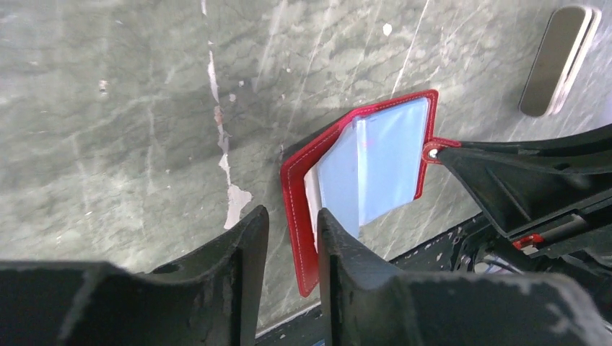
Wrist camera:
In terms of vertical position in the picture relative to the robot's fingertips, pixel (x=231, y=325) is further down.
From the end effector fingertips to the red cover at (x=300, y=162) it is 2.4 in.
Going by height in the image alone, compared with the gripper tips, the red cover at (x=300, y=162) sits higher.
